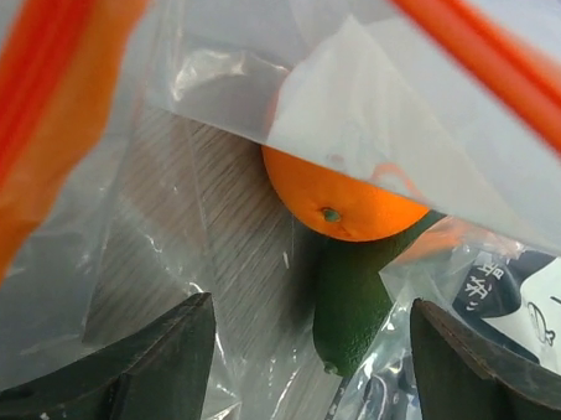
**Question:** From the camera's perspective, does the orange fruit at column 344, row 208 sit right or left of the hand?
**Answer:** right

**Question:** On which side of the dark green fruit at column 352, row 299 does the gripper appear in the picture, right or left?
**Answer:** left

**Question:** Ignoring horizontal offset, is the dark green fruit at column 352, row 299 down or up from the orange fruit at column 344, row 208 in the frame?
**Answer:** down

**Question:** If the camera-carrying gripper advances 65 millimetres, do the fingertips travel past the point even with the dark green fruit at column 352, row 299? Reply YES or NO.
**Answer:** YES

